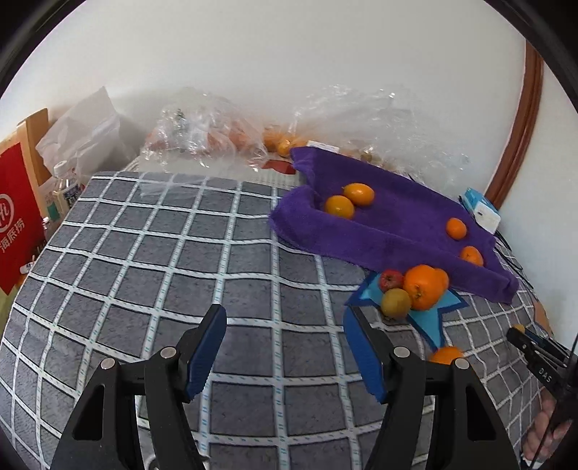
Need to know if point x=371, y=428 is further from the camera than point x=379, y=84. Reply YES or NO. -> NO
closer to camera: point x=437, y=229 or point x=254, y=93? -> Point x=437, y=229
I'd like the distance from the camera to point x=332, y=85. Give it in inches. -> Approximately 14 in
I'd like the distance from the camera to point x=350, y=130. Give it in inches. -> Approximately 15 in
